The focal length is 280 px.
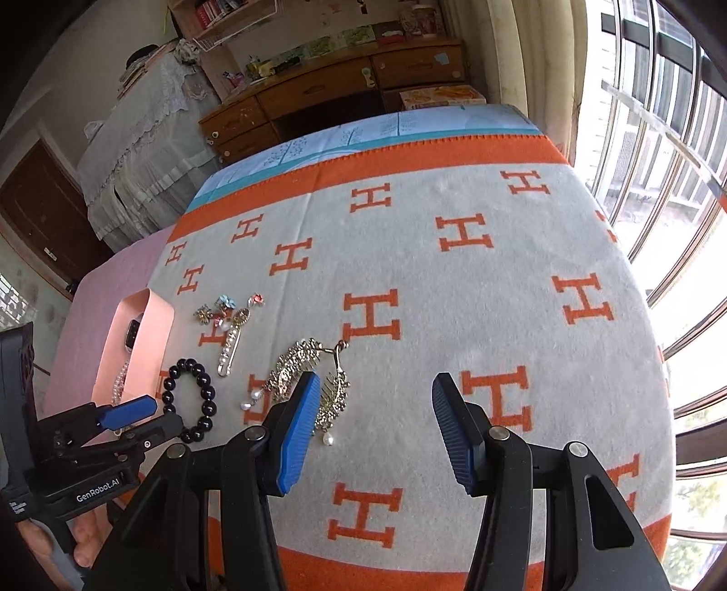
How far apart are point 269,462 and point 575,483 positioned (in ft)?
0.28

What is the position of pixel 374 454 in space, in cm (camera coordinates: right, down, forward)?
(-0.1, 9.5, 16.9)

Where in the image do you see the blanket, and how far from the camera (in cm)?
(499, 318), 19.0 cm

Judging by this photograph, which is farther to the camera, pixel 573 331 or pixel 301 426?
pixel 573 331

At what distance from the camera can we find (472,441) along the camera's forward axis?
76mm

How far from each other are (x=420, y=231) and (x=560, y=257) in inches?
5.13

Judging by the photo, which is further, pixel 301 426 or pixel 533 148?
pixel 533 148

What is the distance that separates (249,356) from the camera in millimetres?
234

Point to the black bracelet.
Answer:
(192, 399)

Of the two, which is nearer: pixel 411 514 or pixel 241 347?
pixel 411 514

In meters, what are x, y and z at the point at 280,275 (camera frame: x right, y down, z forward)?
(-0.097, -0.038, 0.270)

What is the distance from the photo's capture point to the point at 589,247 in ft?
0.64

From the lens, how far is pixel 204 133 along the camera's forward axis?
3.262 feet

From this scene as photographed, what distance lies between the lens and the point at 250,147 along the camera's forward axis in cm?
105.4

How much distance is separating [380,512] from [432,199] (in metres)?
0.28

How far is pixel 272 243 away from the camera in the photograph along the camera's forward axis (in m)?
0.30

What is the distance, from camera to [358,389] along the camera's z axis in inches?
7.63

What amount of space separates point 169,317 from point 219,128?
1.17m

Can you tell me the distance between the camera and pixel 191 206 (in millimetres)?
460

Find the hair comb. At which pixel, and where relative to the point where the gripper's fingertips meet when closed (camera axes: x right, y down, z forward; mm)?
[296, 360], offset (-66, 2, 88)
